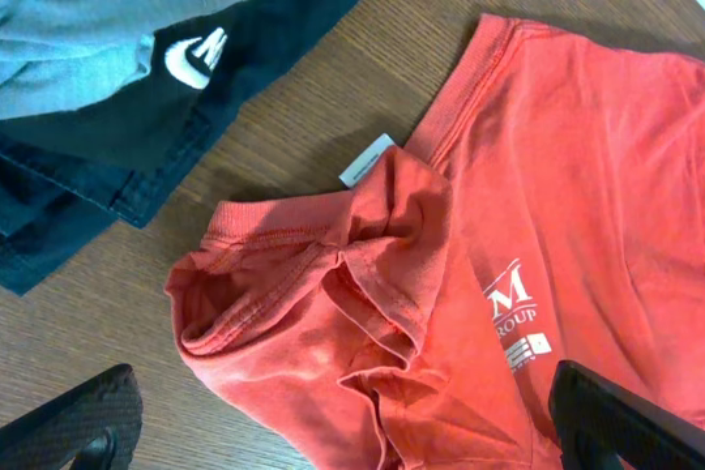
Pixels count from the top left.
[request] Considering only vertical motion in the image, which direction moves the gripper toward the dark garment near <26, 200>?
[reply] Up
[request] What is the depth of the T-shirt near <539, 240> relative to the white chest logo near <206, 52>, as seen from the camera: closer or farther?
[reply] Farther
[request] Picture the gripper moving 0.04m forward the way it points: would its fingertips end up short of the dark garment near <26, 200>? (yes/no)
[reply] Yes
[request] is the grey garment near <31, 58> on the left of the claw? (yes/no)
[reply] Yes
